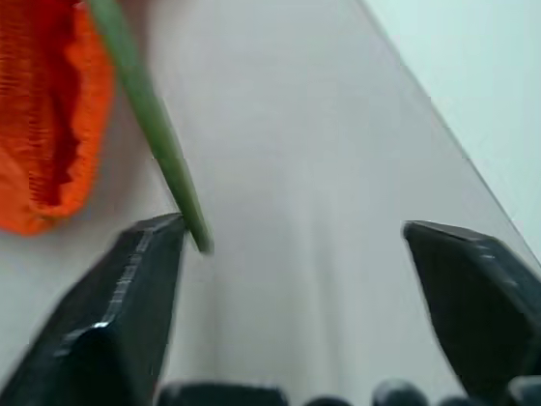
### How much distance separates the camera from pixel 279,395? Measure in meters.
0.061 m.

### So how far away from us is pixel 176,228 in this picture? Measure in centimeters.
9.0 cm.

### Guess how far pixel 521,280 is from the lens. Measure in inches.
2.5 in.

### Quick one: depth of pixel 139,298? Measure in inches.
2.5 in.

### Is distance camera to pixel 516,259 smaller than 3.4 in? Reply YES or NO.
YES.

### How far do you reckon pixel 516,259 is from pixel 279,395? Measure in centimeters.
4.9 cm.

